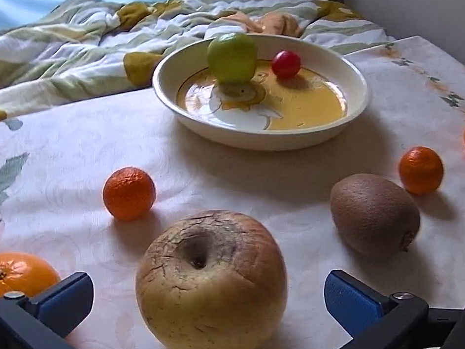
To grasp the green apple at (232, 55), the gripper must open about 4.7 cm.
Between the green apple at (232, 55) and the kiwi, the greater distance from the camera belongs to the green apple.
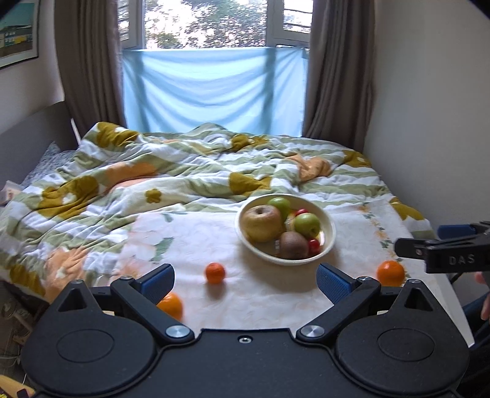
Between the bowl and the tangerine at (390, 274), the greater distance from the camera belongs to the bowl.
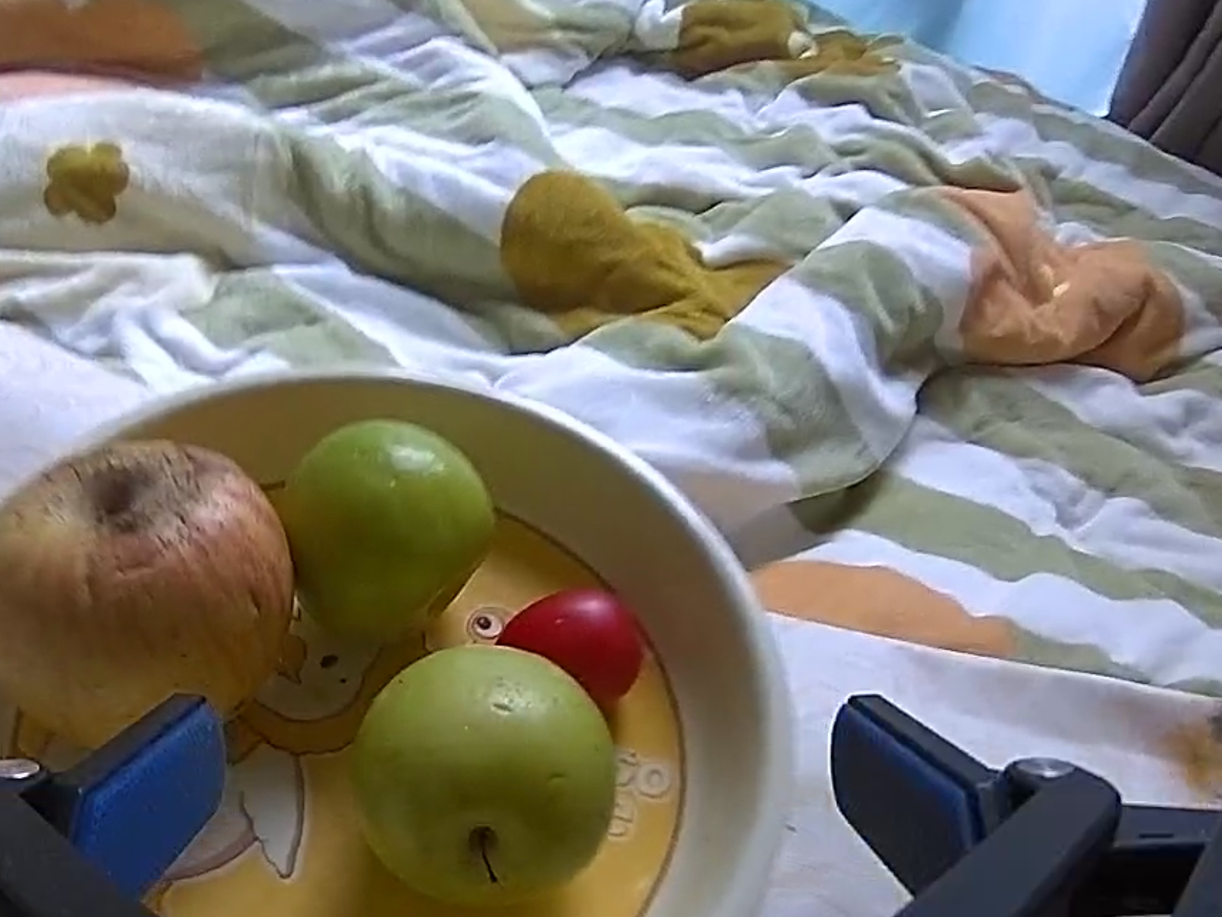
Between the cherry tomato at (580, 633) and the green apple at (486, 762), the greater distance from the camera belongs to the cherry tomato.
